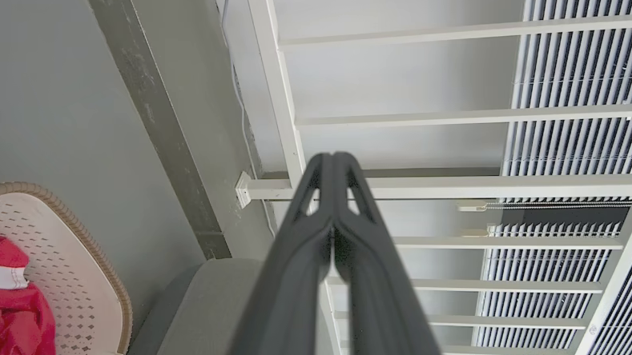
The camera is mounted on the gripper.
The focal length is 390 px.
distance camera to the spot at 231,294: 68cm
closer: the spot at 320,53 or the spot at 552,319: the spot at 320,53
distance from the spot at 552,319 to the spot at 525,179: 57cm
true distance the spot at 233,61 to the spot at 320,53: 22cm
